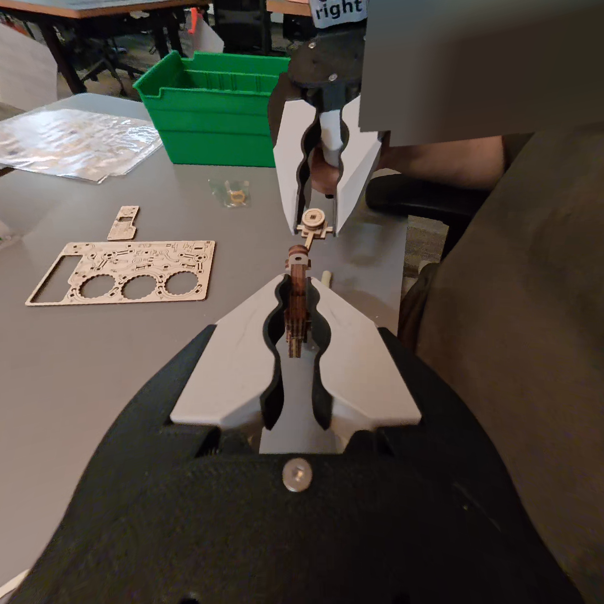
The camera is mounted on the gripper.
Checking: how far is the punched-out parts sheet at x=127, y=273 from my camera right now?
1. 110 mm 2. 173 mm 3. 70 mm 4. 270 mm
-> 4. 270 mm
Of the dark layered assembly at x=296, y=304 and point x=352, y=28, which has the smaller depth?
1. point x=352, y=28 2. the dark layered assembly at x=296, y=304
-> 2. the dark layered assembly at x=296, y=304
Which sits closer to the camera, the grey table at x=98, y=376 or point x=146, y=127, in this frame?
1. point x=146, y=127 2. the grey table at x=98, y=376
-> 2. the grey table at x=98, y=376
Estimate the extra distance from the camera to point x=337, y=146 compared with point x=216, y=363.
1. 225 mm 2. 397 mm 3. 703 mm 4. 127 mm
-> 4. 127 mm
